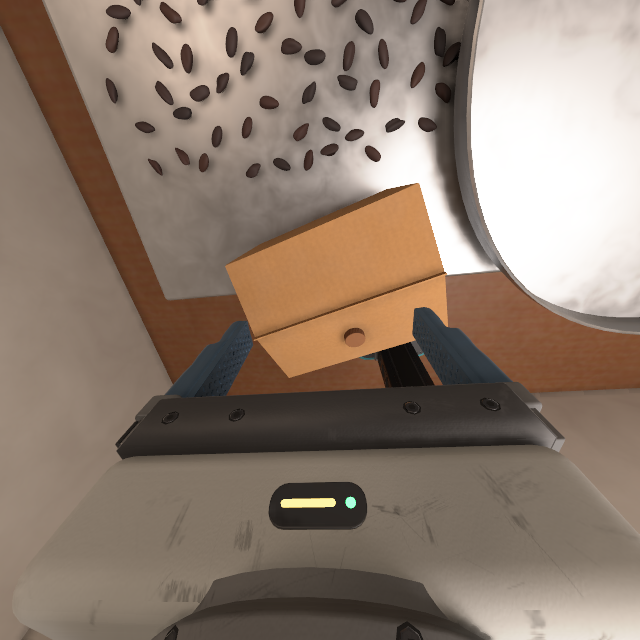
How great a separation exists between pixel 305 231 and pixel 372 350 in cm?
21.4

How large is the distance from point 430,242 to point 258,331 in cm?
26.4

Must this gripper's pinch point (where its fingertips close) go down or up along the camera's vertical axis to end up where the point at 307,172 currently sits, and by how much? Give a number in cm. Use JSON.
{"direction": "up", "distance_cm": 27.9}

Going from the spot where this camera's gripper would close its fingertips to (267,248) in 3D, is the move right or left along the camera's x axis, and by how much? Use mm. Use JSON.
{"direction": "left", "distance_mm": 79}

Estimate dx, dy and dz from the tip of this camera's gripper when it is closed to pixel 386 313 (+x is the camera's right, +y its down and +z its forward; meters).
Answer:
(0.089, -0.014, 0.183)

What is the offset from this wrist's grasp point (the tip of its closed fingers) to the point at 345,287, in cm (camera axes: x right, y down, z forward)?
(2.8, -4.9, 16.5)

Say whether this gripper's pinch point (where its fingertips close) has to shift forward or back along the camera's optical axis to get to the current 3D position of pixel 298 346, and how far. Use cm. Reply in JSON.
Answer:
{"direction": "forward", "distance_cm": 21.7}

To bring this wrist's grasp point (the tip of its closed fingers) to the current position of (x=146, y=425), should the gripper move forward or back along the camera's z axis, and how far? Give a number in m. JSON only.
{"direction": "back", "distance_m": 0.093}

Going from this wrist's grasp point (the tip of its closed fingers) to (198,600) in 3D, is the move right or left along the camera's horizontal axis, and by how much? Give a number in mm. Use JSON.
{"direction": "left", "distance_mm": 26}

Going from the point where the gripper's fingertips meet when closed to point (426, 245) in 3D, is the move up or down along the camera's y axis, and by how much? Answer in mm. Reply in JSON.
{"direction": "up", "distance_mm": 99}

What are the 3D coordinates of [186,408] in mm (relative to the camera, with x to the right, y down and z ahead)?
(-42, 28, 75)

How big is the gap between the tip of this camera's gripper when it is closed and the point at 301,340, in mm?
214

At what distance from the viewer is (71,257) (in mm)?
1150

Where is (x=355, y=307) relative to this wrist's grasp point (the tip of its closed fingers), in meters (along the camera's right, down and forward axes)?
(0.043, -0.022, 0.172)

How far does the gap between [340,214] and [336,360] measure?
0.229 m

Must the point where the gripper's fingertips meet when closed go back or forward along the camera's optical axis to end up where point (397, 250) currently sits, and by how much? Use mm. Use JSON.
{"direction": "forward", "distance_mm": 146}

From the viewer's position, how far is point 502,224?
45.0 cm

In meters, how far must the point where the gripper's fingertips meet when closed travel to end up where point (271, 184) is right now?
0.407

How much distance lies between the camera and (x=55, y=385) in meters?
1.049

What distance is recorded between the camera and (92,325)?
1.224 m
